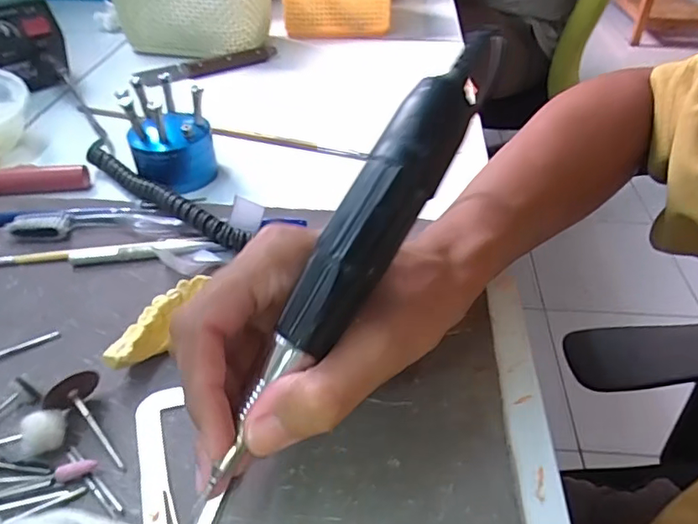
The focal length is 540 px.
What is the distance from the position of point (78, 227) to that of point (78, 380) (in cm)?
15.0

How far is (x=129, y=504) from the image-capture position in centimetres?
21.9

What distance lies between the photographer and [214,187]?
40.1cm

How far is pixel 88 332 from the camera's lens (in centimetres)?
29.1

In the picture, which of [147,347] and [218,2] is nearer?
[147,347]

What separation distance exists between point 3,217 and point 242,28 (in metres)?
0.319

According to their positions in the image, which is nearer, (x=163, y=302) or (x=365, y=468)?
(x=365, y=468)

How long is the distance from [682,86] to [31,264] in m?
0.401

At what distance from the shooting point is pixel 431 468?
0.232 meters

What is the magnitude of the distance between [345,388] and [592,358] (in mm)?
416

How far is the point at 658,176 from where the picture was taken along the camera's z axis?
1.107 feet

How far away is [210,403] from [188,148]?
0.246m

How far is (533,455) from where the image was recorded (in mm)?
237

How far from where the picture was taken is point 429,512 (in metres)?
0.218

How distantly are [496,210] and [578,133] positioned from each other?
9.7 cm

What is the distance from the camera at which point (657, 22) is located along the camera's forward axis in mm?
2397

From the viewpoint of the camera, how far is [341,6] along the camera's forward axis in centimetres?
62.4

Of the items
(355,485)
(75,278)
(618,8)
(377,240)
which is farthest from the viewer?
(618,8)

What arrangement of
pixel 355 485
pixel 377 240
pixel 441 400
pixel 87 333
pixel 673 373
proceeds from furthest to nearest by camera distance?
pixel 673 373
pixel 87 333
pixel 441 400
pixel 355 485
pixel 377 240

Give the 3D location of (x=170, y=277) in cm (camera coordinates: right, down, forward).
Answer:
(-10.5, 0.9, 32.1)

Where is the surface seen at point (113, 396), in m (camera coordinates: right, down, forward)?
(-0.112, 0.064, 0.259)

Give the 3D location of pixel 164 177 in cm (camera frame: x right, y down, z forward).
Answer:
(-13.3, -6.1, 39.4)

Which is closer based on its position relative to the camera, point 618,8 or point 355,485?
point 355,485
